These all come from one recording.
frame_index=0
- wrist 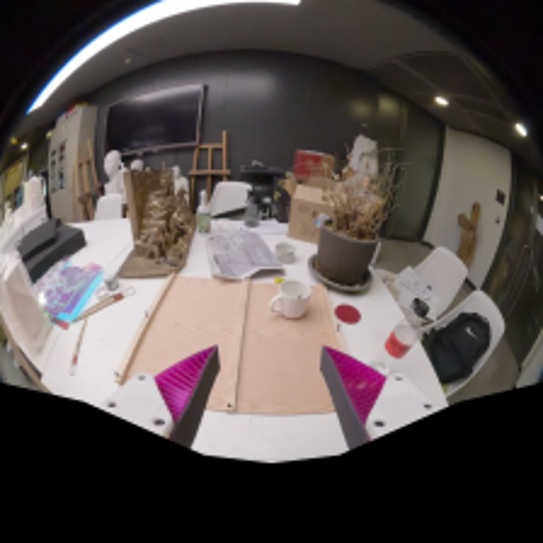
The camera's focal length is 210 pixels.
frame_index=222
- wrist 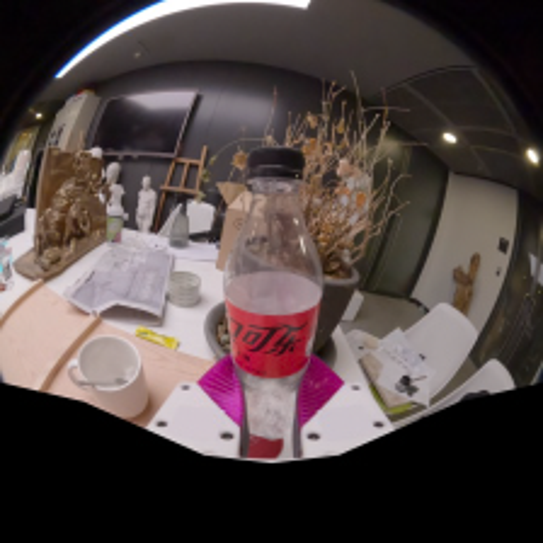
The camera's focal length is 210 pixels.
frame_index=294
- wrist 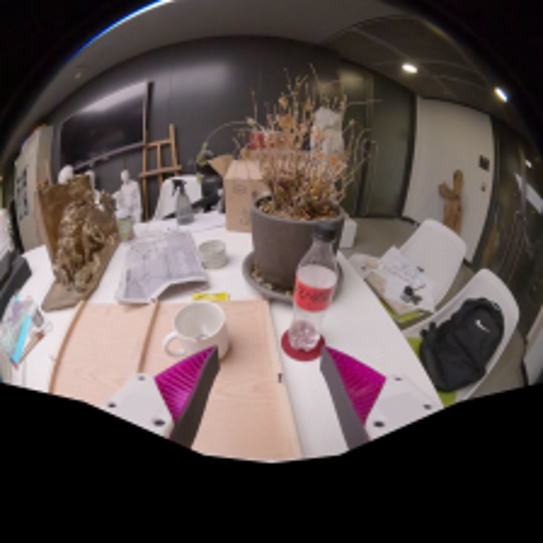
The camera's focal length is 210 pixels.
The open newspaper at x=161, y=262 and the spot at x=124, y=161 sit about 215.7 centimetres from each other.
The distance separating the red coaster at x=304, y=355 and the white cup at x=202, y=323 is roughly 20.5 centimetres.
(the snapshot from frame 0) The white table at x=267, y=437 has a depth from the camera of 31.5 centimetres.
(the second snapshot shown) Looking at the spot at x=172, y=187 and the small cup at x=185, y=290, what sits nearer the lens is the small cup at x=185, y=290.
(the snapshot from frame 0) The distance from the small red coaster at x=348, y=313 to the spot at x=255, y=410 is 42.1 centimetres.
